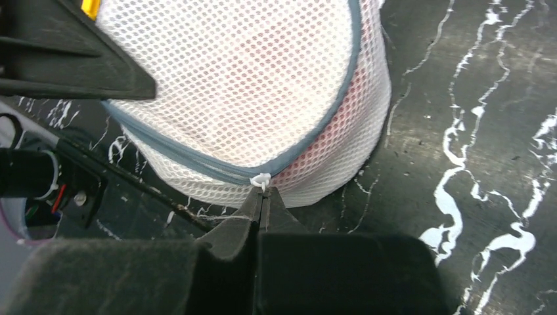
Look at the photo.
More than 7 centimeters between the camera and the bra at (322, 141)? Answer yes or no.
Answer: yes
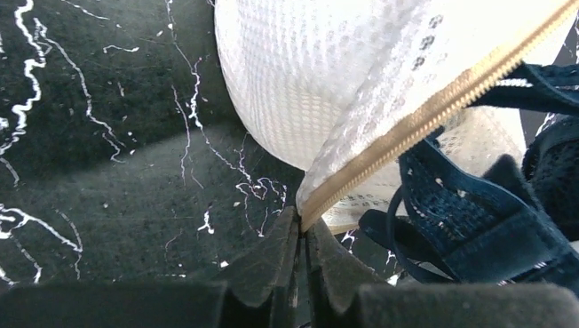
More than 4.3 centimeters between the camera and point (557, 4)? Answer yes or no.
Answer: yes
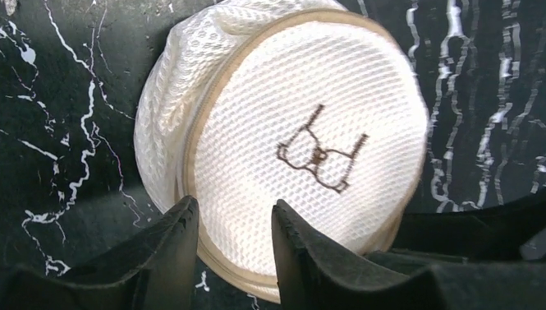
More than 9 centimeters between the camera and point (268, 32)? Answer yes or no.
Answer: yes
